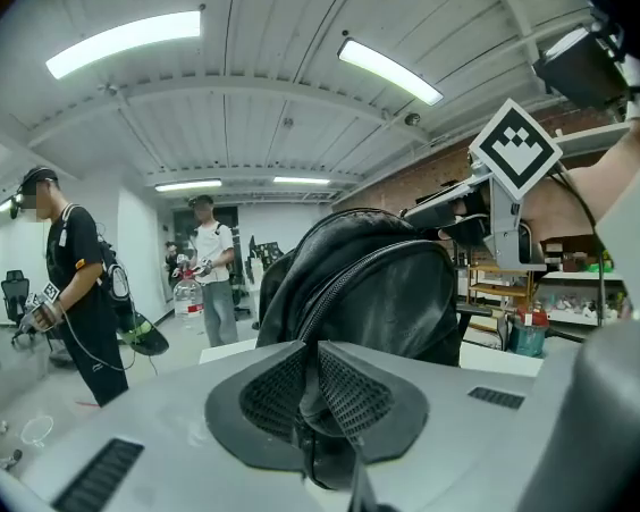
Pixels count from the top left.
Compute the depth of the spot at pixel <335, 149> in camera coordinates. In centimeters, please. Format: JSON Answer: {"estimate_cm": 288}
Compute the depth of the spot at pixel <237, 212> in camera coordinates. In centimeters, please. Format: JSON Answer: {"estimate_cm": 419}
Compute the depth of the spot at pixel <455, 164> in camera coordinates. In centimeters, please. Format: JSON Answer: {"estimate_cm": 215}
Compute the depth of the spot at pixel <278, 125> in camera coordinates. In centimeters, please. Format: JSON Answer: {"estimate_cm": 205}
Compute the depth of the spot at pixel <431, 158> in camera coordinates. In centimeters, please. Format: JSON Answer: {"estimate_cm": 249}
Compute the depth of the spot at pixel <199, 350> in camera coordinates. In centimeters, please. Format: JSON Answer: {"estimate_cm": 170}
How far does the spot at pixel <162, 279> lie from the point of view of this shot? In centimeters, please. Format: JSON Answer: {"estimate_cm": 283}
